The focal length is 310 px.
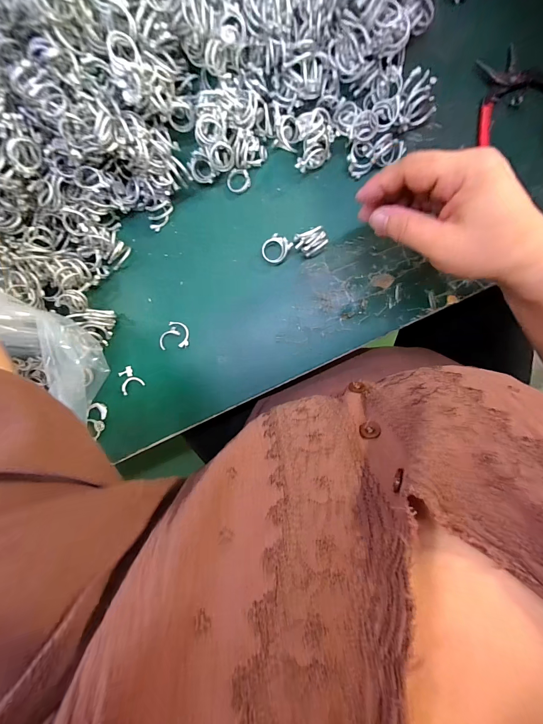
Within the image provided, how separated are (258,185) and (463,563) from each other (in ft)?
1.064

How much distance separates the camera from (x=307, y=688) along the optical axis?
0.105 metres

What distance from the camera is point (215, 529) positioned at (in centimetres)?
14.4

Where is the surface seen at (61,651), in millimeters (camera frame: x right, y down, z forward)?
(-68, 94, 100)

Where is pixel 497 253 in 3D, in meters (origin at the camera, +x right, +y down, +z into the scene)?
(0.136, -0.065, 0.183)

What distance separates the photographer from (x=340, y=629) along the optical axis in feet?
0.391

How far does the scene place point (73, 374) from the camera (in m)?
0.270

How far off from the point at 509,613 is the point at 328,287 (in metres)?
0.251

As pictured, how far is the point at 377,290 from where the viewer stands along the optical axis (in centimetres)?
29.5

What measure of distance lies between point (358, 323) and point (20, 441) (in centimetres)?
26.4

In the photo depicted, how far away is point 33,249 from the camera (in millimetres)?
286

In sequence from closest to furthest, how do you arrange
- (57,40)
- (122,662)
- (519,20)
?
(122,662)
(57,40)
(519,20)

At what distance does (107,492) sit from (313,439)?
11.2 cm

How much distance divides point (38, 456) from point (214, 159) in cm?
27.2

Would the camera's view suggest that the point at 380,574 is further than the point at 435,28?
No

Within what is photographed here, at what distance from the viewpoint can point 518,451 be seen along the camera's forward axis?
15.2 centimetres

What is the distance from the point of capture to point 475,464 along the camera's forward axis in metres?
0.154

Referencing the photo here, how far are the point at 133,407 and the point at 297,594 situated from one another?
0.247m

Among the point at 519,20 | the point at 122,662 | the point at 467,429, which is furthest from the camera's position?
the point at 519,20

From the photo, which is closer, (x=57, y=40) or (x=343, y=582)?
(x=343, y=582)

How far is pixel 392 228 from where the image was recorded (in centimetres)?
21.2

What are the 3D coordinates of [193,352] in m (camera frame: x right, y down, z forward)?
(-0.079, -0.010, 0.312)

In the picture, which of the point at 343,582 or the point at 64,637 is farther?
the point at 343,582
